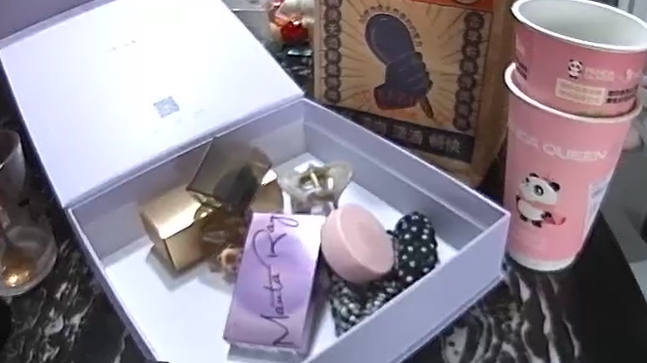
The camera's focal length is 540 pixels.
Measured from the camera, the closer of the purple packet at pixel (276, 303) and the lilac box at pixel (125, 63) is the purple packet.
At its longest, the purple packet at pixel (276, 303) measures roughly 9.1cm.
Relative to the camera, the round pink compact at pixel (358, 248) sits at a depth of 31.9cm.
